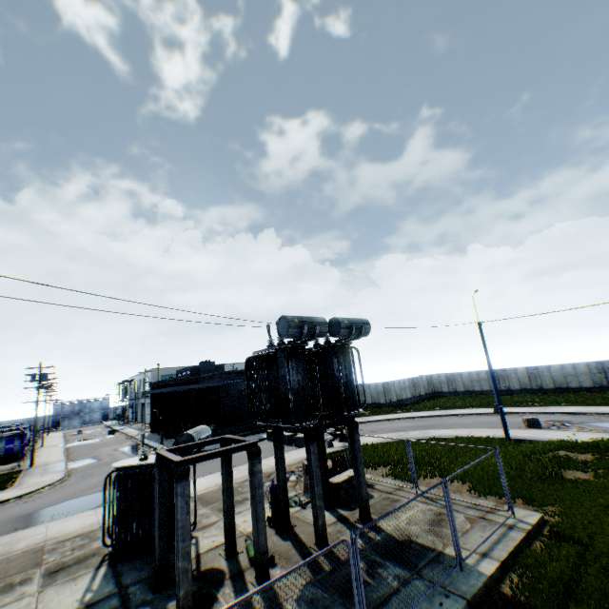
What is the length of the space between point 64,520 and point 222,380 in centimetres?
2153

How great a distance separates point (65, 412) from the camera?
7394 centimetres

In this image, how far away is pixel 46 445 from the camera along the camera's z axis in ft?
144

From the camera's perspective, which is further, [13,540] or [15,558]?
[13,540]

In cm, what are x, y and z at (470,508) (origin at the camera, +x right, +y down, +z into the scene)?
(615, 756, 1128)

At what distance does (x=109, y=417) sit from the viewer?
7888 centimetres

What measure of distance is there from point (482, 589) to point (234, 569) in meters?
6.82

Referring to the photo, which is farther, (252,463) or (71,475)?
(71,475)

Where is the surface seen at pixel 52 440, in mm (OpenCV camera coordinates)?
(-41406, 22307, 50094)

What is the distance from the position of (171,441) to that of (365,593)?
1303 inches

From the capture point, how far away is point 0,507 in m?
18.5

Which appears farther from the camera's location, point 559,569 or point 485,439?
point 485,439

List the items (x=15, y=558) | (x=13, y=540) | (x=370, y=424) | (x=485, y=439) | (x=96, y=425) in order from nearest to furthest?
(x=15, y=558) < (x=13, y=540) < (x=485, y=439) < (x=370, y=424) < (x=96, y=425)

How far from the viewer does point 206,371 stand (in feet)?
141

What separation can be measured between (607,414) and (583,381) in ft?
46.2

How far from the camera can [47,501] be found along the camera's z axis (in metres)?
18.6

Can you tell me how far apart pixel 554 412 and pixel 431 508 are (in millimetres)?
22595

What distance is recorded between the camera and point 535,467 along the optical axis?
1322 centimetres

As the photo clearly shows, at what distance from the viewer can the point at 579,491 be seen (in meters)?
11.1

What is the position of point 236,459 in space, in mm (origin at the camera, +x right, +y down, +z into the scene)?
(-5307, 12061, 23750)

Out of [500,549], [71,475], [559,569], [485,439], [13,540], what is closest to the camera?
[559,569]

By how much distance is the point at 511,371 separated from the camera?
41000 millimetres

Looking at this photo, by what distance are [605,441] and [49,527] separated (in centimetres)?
2635
